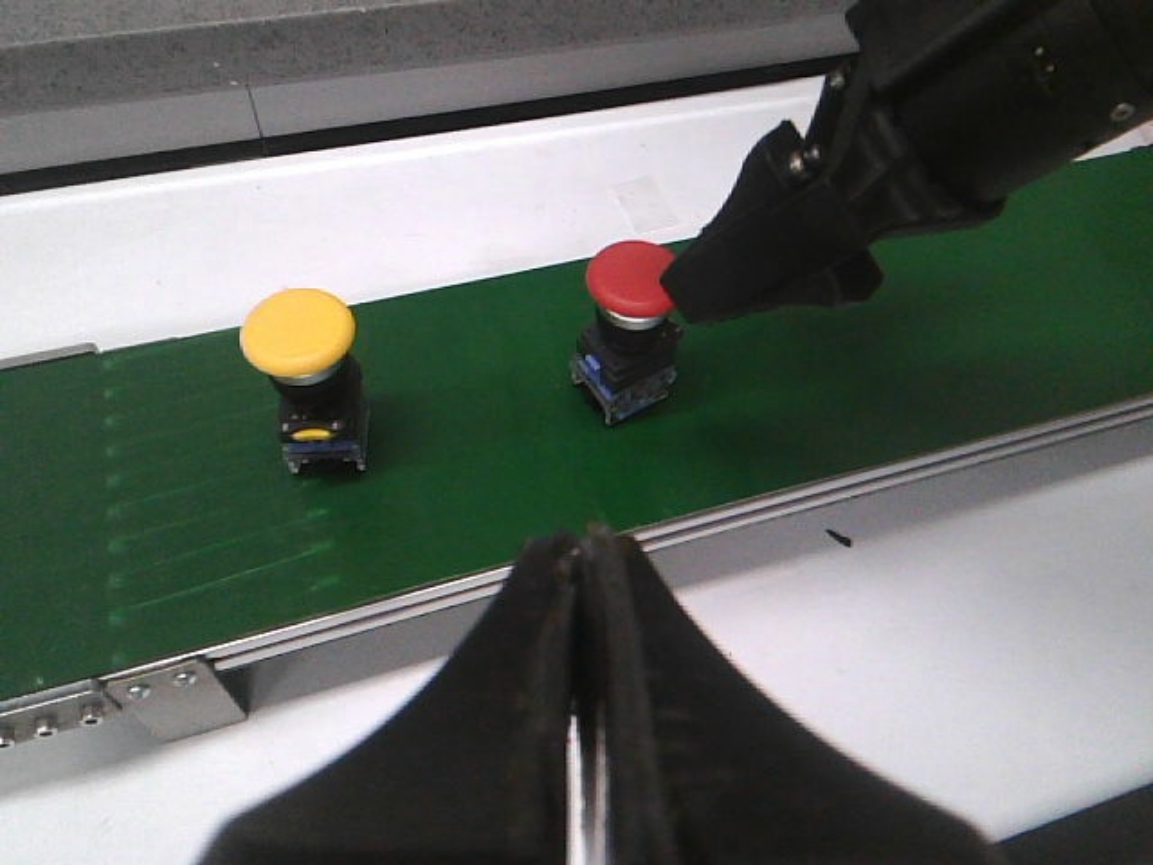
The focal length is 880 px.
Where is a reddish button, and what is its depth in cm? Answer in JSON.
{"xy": [622, 278], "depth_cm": 32.3}
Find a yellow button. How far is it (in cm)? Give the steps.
Position in the image: (298, 332)
Edge pixels: (240, 332), (354, 332)
Size in the image = 354 − 240 = 114 px
True size ≈ 3.6 cm
Distance from the camera = focal length × true size ÷ size in the image = 880 × 3.6 ÷ 114 = 27.8 cm
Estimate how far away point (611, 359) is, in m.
0.344
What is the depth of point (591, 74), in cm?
60.2
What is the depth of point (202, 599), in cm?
32.2
